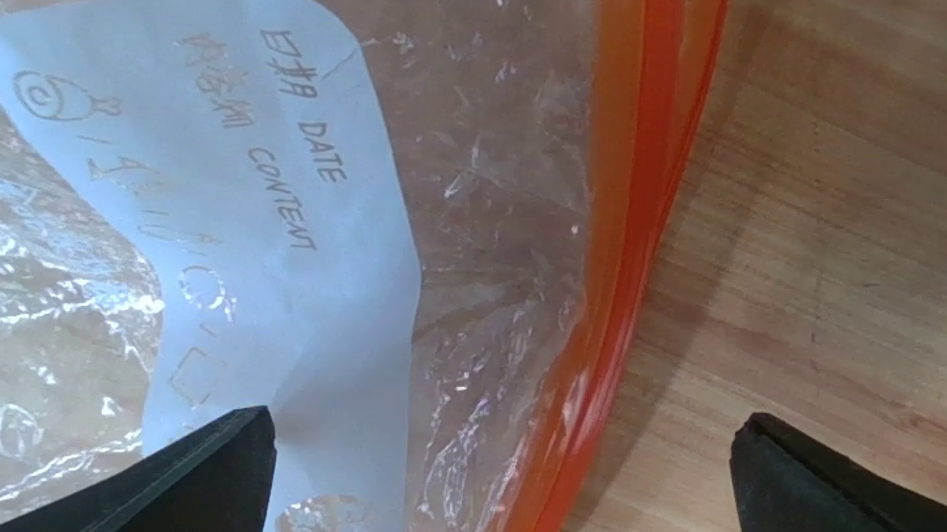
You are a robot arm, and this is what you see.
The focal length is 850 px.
> How far forward until the jaws are level with the white label in mm? Reply in plain English.
Still 14mm.
> Is the white label sitting left or right of the fingertips? Reply in plain English.
Pretty sure it's left.
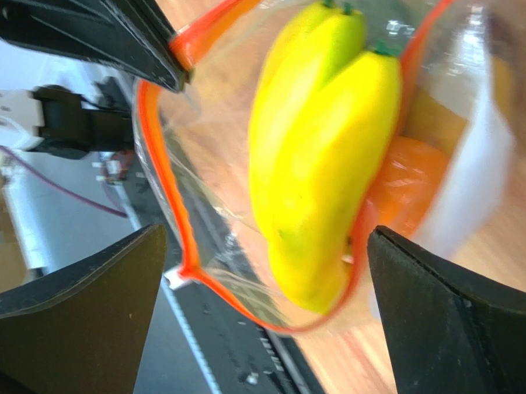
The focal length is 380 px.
> How far forward until the jaws are level with the yellow fruit near (x=338, y=137) in mm? Reply in plain English.
Still 16mm.
> Is the yellow fruit near (x=338, y=137) sitting left or right of the fingertips? Reply in plain English.
Pretty sure it's right.
